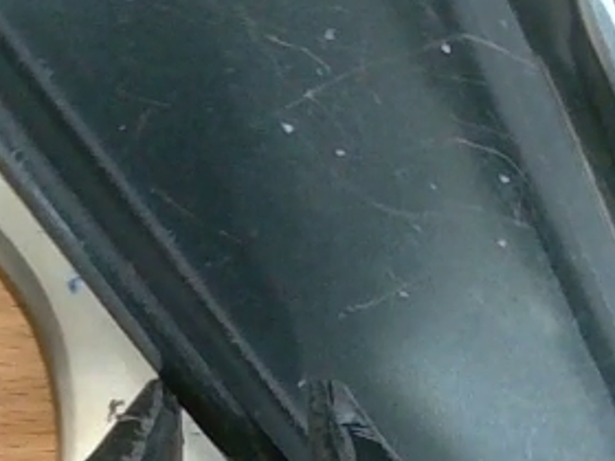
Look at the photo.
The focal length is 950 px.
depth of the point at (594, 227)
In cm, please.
Approximately 18.3 centimeters.

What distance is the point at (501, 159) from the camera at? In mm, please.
It's 178 millimeters away.

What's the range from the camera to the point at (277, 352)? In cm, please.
16.3 centimeters.

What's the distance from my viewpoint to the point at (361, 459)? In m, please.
It's about 0.109 meters away.

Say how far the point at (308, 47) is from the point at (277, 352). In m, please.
About 0.054 meters.

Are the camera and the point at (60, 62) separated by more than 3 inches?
Yes

